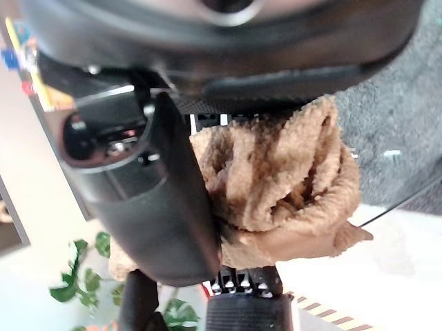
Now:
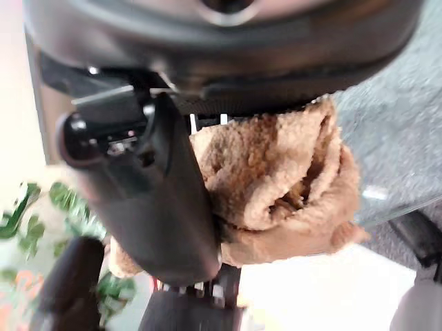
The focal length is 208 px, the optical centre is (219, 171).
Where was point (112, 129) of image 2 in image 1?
on the gripper
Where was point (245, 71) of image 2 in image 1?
on the gripper
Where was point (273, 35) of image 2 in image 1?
on the gripper
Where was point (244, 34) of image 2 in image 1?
on the gripper
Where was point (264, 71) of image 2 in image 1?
on the gripper
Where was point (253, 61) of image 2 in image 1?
on the gripper
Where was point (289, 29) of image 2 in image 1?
on the gripper
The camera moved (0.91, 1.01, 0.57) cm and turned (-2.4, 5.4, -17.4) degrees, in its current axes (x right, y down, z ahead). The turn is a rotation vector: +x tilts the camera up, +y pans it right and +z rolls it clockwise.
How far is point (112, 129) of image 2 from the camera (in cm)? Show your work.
In image 1: it moves with the camera, so can't triangulate
Depth by eye: about 5.6 cm
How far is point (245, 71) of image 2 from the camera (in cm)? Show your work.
In image 1: it moves with the camera, so can't triangulate
Depth by eye: about 4.9 cm
